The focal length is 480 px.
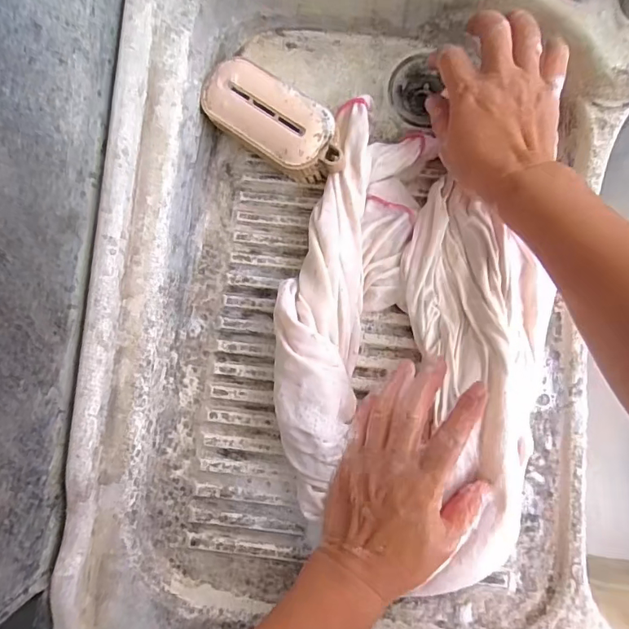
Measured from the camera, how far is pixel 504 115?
33.4 cm

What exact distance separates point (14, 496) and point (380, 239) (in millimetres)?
309

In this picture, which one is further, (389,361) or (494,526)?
(389,361)

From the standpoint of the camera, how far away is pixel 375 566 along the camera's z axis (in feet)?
0.98

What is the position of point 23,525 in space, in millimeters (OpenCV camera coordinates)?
(-188, 136, 311)

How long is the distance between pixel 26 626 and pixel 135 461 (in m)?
0.12

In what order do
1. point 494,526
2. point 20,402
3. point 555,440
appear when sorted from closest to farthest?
point 20,402 < point 494,526 < point 555,440

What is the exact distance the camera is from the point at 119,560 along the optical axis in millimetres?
350

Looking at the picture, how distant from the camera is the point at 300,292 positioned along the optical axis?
0.37 metres

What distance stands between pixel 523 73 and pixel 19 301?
0.37 metres

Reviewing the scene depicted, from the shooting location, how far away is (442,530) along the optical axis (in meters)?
0.32

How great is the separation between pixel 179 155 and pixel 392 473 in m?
0.28

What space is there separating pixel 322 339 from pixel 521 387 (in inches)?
6.33

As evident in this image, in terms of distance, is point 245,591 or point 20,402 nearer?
point 20,402

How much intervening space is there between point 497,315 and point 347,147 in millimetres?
180

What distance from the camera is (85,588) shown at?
0.35 m

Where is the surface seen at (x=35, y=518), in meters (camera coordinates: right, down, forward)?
(-0.188, 0.137, 0.324)

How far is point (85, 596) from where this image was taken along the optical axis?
1.147 feet

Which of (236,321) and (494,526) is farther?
(236,321)

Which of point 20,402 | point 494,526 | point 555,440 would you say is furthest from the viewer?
point 555,440

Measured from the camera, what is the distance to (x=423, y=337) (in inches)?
14.67

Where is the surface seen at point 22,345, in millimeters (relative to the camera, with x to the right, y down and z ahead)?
(-176, 19, 290)

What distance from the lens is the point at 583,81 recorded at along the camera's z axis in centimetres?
38.4
